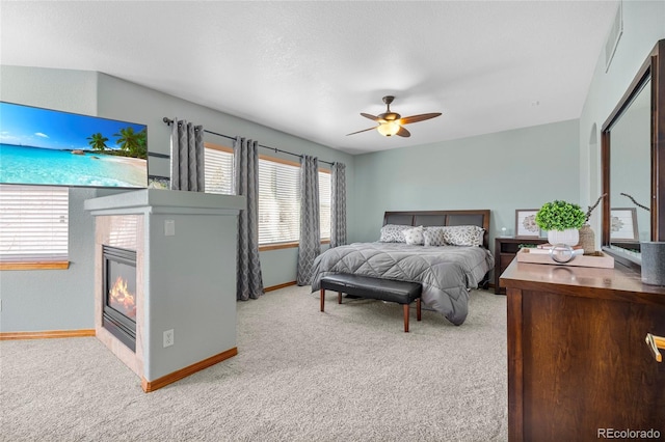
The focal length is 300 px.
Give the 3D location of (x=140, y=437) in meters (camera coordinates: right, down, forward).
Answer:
(-1.00, 1.13, 1.59)

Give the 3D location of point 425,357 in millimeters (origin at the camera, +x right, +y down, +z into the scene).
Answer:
(756, 1111, 2477)

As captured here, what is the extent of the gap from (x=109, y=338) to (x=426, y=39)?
12.1ft

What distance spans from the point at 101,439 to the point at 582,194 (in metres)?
5.45

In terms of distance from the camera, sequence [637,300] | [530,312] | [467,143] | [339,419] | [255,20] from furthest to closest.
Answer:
[467,143], [255,20], [339,419], [530,312], [637,300]

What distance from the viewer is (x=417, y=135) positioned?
523cm

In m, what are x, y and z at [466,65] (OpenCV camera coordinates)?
(1.26, -1.46, 2.87)

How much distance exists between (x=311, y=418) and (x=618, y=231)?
2.05 m

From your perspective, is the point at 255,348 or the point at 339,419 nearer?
the point at 339,419

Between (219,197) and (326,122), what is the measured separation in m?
2.62

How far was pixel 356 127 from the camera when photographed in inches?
187

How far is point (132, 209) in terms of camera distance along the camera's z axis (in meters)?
2.21

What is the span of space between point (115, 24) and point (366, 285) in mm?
3108

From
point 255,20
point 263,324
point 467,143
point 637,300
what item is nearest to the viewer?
point 637,300

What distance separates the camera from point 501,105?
12.7ft

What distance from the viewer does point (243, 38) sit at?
8.00 ft

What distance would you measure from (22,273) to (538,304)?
4.08 m

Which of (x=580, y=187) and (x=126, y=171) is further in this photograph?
(x=580, y=187)

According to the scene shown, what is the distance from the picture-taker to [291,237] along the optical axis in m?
5.27

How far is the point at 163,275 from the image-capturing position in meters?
2.08

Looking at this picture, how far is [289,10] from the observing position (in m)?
2.12

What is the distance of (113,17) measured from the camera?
2191 mm

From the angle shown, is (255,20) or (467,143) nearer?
(255,20)
